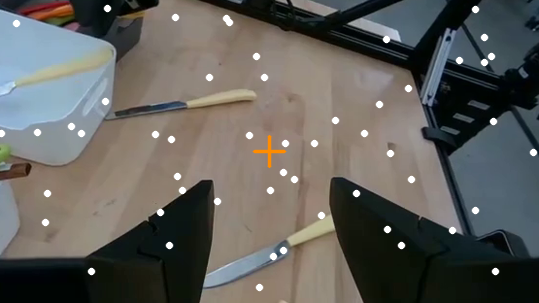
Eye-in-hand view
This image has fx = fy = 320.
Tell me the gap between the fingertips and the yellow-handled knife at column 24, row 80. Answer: Around 14.1 inches
